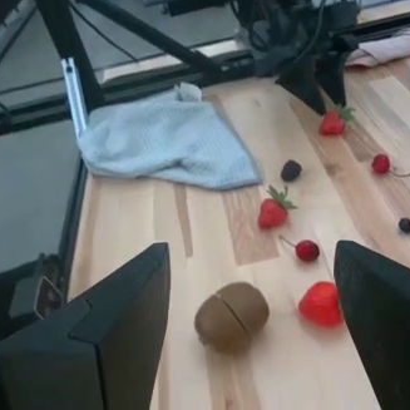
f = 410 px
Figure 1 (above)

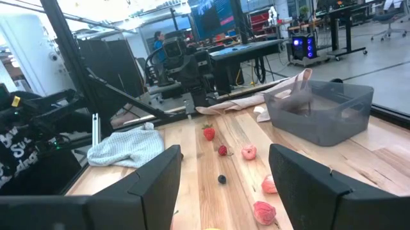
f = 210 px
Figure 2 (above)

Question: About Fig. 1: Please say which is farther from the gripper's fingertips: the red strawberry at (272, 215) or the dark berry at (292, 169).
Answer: The dark berry.

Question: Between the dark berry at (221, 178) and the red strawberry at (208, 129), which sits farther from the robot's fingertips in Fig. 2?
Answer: The red strawberry.

